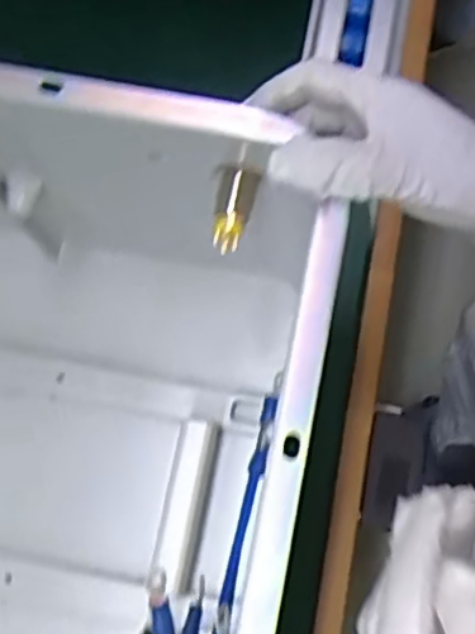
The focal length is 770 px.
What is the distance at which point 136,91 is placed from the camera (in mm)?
327

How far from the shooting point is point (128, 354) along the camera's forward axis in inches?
20.31

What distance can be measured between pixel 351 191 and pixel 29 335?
28.3 centimetres

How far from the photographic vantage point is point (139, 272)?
20.92 inches

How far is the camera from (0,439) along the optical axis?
50.0cm

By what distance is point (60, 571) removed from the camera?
49.0cm

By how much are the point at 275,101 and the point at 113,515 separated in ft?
0.940

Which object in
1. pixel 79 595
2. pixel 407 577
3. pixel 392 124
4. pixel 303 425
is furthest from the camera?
pixel 79 595

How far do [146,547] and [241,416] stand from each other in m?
0.101

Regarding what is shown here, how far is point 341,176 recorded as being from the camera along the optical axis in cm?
30.8

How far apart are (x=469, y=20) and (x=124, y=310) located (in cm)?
103.5

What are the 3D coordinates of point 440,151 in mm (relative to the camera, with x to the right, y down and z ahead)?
(89, -73, 331)

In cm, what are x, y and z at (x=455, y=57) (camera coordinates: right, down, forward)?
(39.0, -46.5, 134.6)

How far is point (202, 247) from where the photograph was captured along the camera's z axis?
21.12 inches

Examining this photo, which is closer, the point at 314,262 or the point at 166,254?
the point at 314,262

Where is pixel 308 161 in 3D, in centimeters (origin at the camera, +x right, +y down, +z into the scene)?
(2.9, -6.3, 30.7)

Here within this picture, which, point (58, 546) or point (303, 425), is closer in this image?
point (303, 425)

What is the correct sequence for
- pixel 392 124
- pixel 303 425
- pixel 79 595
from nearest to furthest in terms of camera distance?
pixel 303 425
pixel 392 124
pixel 79 595

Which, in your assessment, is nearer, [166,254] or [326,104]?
[326,104]

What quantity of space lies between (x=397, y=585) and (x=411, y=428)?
0.314m

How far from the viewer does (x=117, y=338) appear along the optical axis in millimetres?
518

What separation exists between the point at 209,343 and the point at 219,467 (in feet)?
0.269

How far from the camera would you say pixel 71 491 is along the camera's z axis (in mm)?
500
